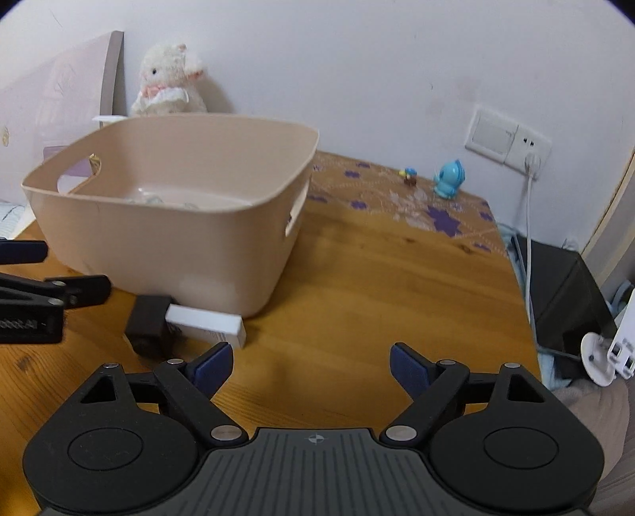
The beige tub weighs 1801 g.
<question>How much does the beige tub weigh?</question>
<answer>The beige tub weighs 1801 g.</answer>
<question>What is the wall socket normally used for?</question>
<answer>Supplying power to electrical devices.</answer>
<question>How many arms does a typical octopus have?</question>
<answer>A typical octopus has eight arms.</answer>
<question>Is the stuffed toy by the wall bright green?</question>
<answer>No, it's white.</answer>
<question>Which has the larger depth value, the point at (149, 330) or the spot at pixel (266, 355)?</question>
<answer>The spot at pixel (266, 355)</answer>
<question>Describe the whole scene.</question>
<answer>A wooden table stands against a pale wall, with a large beige plastic tub on it and a white stuffed animal behind the tub. A small black block and a white block sit in front of the tub, and a patterned mat with small figurines lies toward the back. Black gripper fingers with blue tips reach in from the bottom, and a white cord hangs from a wall socket on the right.</answer>
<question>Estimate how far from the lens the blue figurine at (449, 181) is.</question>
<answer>~17.8 inches</answer>
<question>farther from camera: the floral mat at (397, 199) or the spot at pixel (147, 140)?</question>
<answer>The floral mat at (397, 199)</answer>
